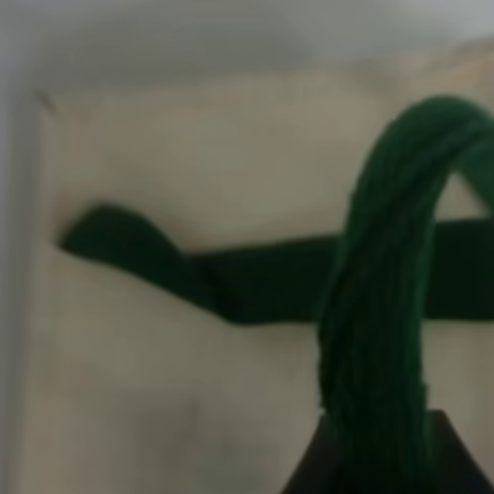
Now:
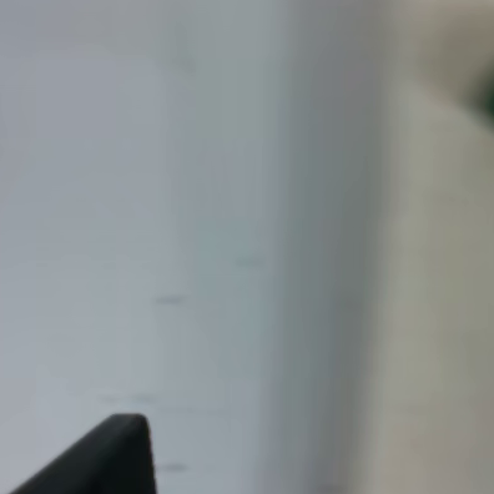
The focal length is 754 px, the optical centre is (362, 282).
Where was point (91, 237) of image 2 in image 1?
out of view
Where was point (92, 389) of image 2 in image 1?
out of view
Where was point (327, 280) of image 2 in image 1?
[31, 375]
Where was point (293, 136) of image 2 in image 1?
out of view
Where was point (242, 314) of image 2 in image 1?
out of view
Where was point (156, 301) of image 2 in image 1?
out of view
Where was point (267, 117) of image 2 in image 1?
out of view
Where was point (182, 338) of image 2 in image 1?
out of view
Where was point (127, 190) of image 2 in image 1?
out of view
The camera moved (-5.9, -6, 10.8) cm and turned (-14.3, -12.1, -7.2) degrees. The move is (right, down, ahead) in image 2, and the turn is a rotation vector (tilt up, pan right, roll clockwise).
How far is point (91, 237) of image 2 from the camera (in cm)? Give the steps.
In image 1: out of view, so can't triangulate
Estimated depth ≈ 25.2 cm
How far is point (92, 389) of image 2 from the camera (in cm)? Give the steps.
In image 1: out of view, so can't triangulate
Estimated depth ≈ 26.0 cm
